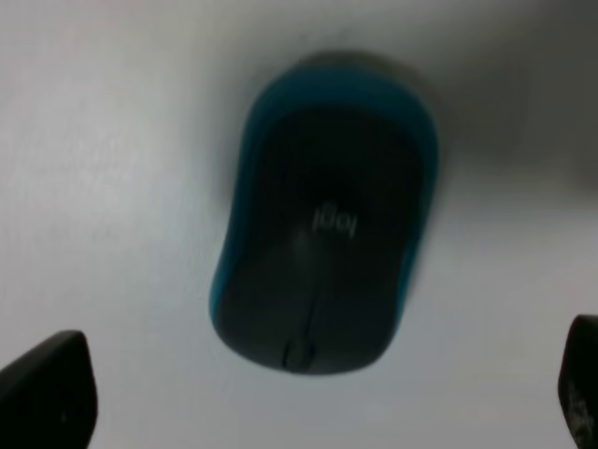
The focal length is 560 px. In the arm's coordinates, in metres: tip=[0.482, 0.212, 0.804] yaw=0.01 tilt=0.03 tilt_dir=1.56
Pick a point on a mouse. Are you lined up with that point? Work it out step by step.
Mouse: at (337, 173)
Where the gripper would land: (315, 293)
Error right in the picture ≈ 0.005 m
Error up in the picture ≈ 0.034 m
Picture right, in the arm's axes = (cos(yaw), sin(yaw)) = (cos(0.01), sin(0.01)) = (1.000, 0.010)
Picture up, in the arm's axes = (-sin(yaw), cos(yaw)) = (-0.010, 1.000)
Move = error right × picture right + error up × picture up = 0.005 × (1.000, 0.010) + 0.034 × (-0.010, 1.000) = (0.005, 0.034) m
Goal = tip + move = (0.482, 0.212) + (0.005, 0.034) = (0.487, 0.246) m
Distance to move = √(0.005² + 0.034²) = 0.034 m
Lined up (within 0.02 m)? 0.034 ≥ 0.02, so no
